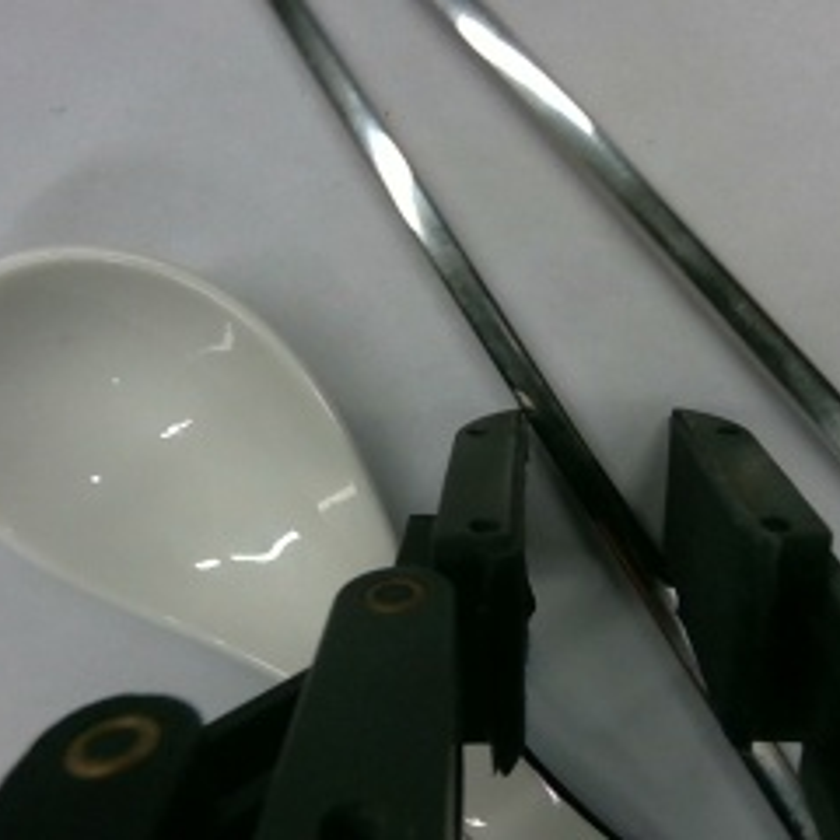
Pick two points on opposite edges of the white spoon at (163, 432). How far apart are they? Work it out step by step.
True size ≈ 4.0 cm
Opposite edges: (53, 570), (255, 319)
Size in the image = √((255 - 53)² + (570 - 319)²) = 322 px
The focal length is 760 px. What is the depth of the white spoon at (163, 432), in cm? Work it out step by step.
Depth = focal length · true size / size in the image = 760 · 4.0 / 322 = 9.4 cm
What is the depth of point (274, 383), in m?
0.094
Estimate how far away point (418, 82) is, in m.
0.102
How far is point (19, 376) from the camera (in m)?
0.091
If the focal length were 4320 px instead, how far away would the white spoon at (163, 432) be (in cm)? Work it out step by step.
Depth = focal length · true size / size in the image = 4320 · 4.0 / 322 = 53.7 cm
